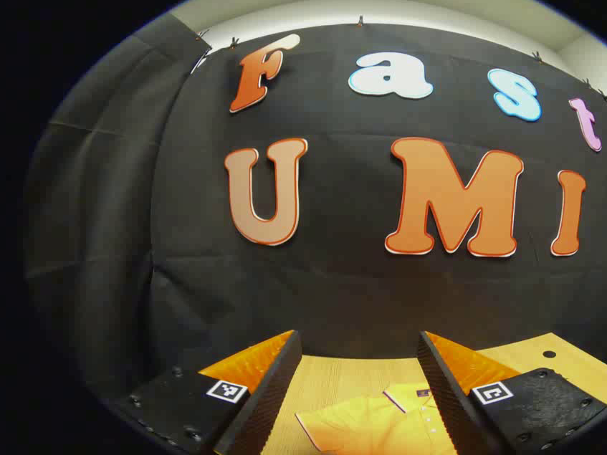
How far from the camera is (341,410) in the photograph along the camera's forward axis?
375 mm

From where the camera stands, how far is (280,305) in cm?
64.8

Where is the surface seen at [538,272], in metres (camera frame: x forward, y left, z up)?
(0.387, -0.669, -0.147)

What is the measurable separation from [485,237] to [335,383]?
1.997ft

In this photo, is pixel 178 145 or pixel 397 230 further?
pixel 178 145

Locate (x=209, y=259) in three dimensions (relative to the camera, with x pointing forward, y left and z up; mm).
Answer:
(705, 314, -112)

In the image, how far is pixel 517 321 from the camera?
42.6 centimetres

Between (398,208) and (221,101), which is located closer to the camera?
(398,208)

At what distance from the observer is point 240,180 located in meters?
0.660

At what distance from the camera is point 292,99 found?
0.580m

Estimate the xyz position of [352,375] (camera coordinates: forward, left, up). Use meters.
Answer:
(0.525, -0.111, -0.484)

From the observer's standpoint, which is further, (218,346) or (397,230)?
(218,346)

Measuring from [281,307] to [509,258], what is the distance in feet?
2.234

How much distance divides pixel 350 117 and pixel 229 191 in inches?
16.72

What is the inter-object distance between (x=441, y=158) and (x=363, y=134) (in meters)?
0.208

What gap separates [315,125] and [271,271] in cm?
47.3

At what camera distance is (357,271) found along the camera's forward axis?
0.569 m

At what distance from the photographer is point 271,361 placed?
0.107m

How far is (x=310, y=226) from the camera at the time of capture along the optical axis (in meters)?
0.596

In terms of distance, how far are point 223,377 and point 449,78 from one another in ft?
2.553

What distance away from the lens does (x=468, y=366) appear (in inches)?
2.85
